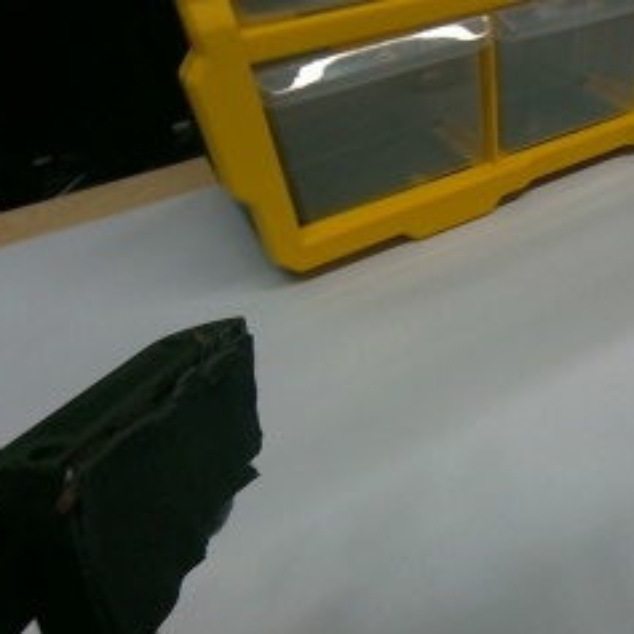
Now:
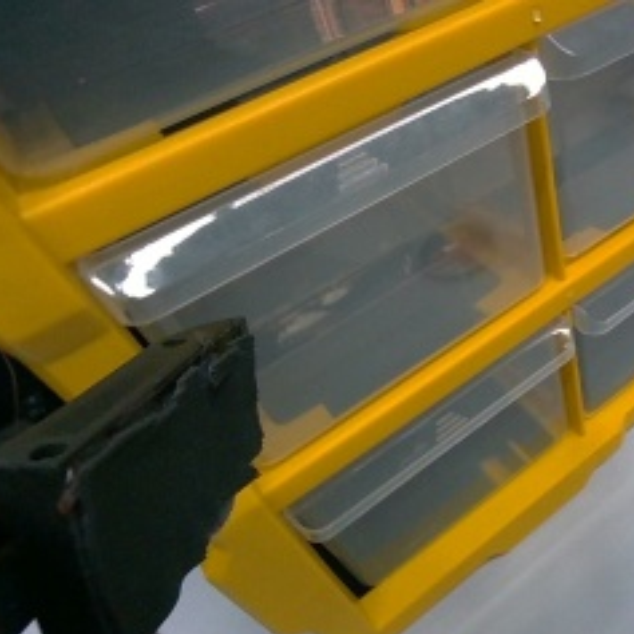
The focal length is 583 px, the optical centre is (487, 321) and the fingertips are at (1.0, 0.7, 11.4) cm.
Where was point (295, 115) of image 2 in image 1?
out of view
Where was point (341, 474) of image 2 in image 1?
[299, 57]
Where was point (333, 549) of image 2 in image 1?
[282, 132]
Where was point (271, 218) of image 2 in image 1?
out of view
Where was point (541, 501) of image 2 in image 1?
[452, 201]
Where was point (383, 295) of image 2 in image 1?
out of view
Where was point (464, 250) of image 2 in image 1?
out of view
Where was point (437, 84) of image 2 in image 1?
out of view
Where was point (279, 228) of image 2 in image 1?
out of view
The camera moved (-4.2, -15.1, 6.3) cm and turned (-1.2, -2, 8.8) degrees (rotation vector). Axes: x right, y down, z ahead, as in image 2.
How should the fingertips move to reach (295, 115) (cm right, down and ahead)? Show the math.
Same point in image 1: out of view, so can't triangulate
Depth ≈ 12.3 cm
Right of the camera = (x - centre x) · depth / focal length = (295 - 487) · 12.3 / 583 = -4.1 cm
Down from the camera = (y - centre y) · depth / focal length = (115 - 321) · 12.3 / 583 = -4.3 cm
Offset = (right, down, depth) - fingertips = (-4.1, -4.3, 12.3) - (1.0, 0.7, 11.4) = (-5.1, -5.0, 0.9) cm
Between the fingers? no
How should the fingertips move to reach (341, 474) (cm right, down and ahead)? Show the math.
Same point in image 1: (299, 57)
Lens distortion: small
Corrected for the turn = (299, 57) rotated by (1.2, 2, -8.8) degrees = (281, 76)
Disparity in y = 76 - 474 = -398 px
Pixels from centre = 76 - 321 = -245 px
Depth = (focal length · move down - pixels from centre · move ahead) / disparity = (583 · (-15.1) - (-245) · 6.3) / (-398) = (-8803.3 - (-1543.5)) / (-398) = -7259.8 / (-398) = 18.2 cm
Right of the camera = (x - centre x) · depth / focal length = (341 - 487) · 18.2 / 583 = -4.6 cm
Down from the camera = (y - centre y) · depth / focal length = (474 - 321) · 18.2 / 583 = 4.8 cm
Offset = (right, down, depth) - fingertips = (-4.6, 4.8, 18.2) - (1.0, 0.7, 11.4) = (-5.6, 4.1, 6.8) cm
Between the fingers? no
